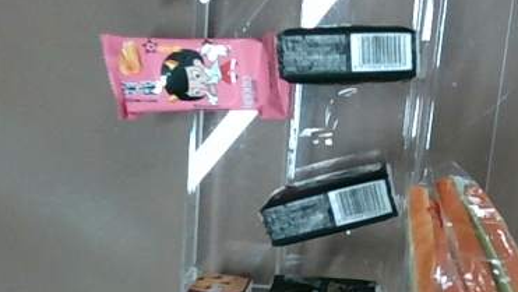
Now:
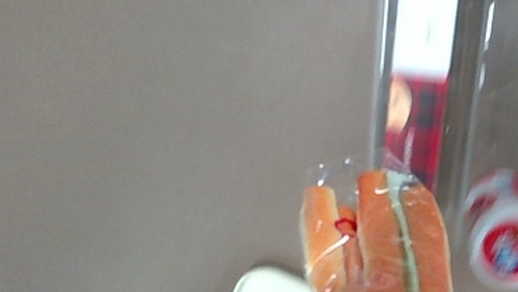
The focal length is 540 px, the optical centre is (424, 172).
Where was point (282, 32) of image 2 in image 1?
out of view
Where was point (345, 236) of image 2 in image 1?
out of view
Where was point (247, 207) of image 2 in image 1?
out of view
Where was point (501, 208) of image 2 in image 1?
out of view
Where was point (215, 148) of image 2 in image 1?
out of view
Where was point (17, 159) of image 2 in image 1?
out of view
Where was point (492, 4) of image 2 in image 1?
out of view
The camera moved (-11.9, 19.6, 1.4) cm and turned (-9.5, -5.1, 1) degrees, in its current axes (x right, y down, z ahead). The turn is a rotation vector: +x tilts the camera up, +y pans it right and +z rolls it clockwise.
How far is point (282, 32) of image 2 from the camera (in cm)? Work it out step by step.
Match in image 1: out of view, so can't triangulate
Depth ≈ 47.7 cm
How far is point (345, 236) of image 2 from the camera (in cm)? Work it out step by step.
Match in image 1: out of view, so can't triangulate
Depth ≈ 16.1 cm
